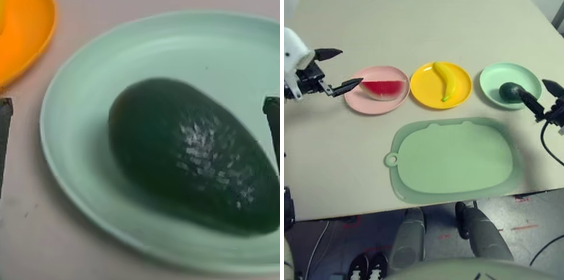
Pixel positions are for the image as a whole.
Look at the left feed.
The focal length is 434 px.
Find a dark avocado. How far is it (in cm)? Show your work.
Position in the image: (196, 154)
Opposite edges: (120, 93), (272, 231)
Span in pixels = √((272 − 120)² + (231 − 93)²) = 205 px
Real span ≈ 8.2 cm
Depth = focal length × real span / span in pixels = 434 × 8.2 / 205 = 17.4 cm
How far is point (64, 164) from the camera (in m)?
0.212
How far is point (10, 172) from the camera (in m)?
0.226
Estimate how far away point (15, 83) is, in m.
0.278
